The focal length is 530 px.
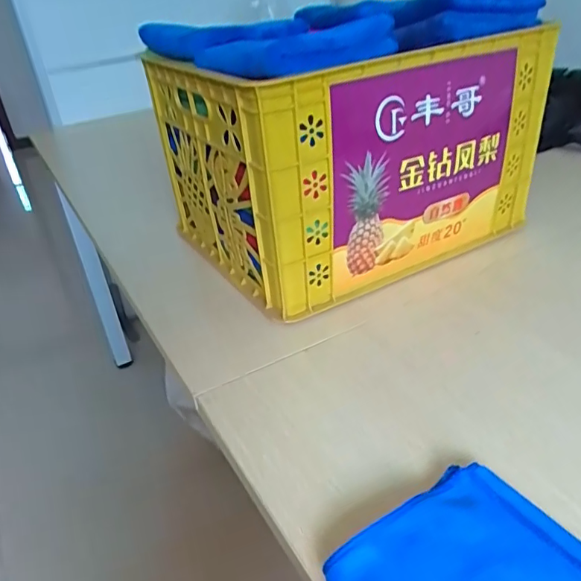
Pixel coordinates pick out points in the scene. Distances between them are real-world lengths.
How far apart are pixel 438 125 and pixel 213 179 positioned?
12.35 inches

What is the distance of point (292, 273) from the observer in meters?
0.66

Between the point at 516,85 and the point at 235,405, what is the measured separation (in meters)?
0.58

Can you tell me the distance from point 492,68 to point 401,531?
59.0 cm

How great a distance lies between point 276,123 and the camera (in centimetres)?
56.3

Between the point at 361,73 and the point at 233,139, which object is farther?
the point at 233,139

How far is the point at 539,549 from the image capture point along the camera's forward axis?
0.37 metres

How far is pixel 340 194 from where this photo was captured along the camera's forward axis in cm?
63.3

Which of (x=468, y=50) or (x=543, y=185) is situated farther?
(x=543, y=185)

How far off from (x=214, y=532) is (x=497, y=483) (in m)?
0.73

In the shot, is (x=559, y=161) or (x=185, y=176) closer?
(x=185, y=176)

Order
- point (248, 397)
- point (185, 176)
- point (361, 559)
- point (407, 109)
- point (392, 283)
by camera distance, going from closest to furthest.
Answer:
point (361, 559) → point (248, 397) → point (407, 109) → point (392, 283) → point (185, 176)

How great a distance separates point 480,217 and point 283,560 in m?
0.70

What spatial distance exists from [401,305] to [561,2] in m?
1.01

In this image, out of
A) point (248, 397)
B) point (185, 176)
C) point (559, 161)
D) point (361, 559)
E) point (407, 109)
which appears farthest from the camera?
point (559, 161)

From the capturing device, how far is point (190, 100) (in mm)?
765

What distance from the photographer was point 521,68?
727mm

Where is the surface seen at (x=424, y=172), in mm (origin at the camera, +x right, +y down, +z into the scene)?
(175, -155, 688)

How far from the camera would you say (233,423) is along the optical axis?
0.56 meters

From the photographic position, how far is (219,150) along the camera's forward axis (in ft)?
2.33

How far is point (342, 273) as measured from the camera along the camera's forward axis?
0.70 m

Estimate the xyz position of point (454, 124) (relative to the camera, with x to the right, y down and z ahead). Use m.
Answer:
(0.216, -0.218, 0.692)

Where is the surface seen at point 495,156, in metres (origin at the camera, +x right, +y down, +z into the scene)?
(0.299, -0.196, 0.766)
